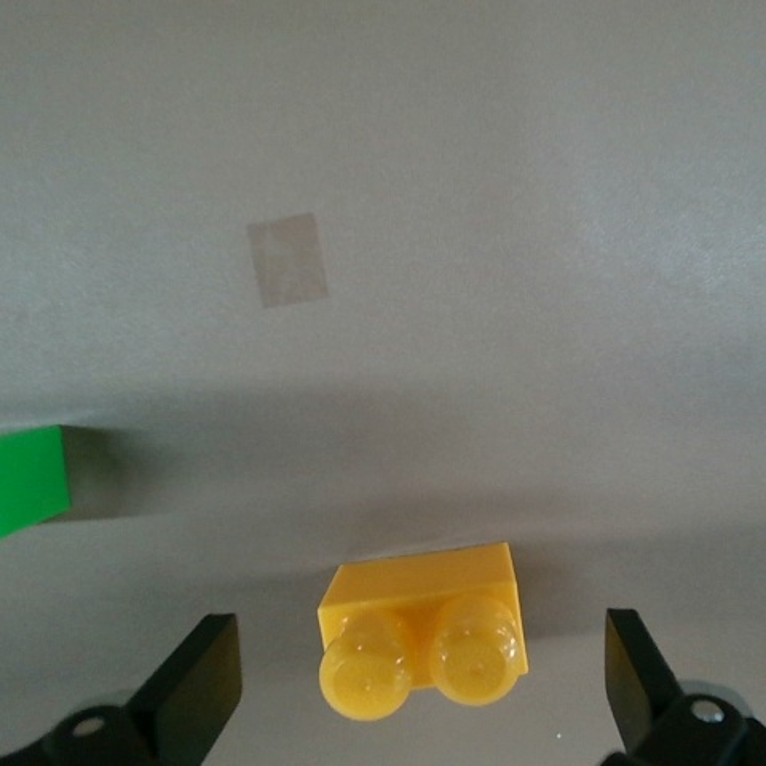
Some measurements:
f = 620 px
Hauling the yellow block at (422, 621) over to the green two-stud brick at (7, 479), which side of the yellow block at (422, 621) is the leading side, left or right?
Left
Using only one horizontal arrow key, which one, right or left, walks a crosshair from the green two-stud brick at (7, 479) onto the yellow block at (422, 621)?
Right
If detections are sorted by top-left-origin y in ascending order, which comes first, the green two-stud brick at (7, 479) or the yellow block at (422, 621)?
The green two-stud brick
